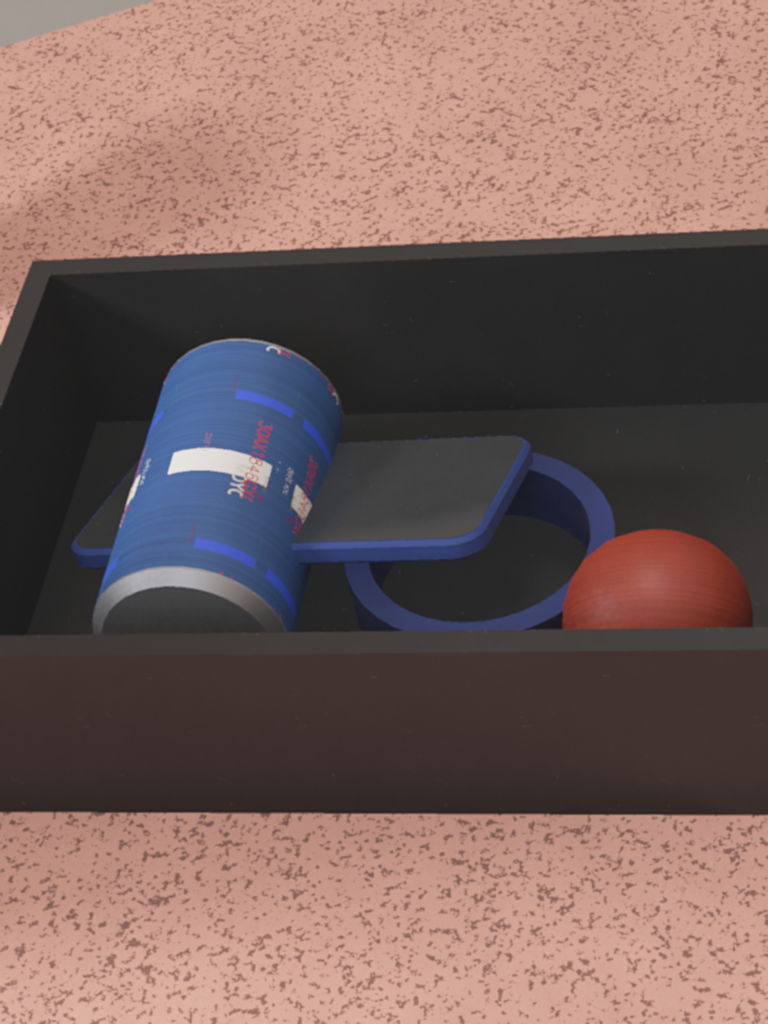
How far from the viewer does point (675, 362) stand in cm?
94.5

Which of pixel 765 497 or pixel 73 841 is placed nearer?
pixel 73 841

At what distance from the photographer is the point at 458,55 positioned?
115.6 cm

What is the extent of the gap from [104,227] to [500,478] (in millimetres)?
294

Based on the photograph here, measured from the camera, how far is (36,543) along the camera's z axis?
0.939 m

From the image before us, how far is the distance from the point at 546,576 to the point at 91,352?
0.656 ft

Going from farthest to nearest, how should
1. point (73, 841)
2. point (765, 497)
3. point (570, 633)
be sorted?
point (765, 497), point (73, 841), point (570, 633)

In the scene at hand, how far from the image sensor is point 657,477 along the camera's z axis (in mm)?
933

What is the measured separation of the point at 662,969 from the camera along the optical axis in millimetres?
781

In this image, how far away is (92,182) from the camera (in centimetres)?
113.1

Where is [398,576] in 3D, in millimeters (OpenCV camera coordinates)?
(5, 23, 918)

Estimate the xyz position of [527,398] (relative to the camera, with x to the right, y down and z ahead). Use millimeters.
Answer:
(53, -42, 967)

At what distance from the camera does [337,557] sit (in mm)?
868

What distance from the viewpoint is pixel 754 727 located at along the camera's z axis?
2.590ft

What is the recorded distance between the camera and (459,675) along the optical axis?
2.600 feet

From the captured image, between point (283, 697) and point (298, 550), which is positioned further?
point (298, 550)

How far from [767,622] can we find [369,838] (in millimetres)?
152

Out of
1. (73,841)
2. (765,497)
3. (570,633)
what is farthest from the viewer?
(765,497)

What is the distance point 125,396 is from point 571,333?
0.175 metres

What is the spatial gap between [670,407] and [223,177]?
257 mm

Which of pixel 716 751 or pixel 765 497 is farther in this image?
pixel 765 497

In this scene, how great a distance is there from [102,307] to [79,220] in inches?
6.13

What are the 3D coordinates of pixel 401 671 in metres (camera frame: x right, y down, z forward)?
(0.005, 0.048, 0.795)
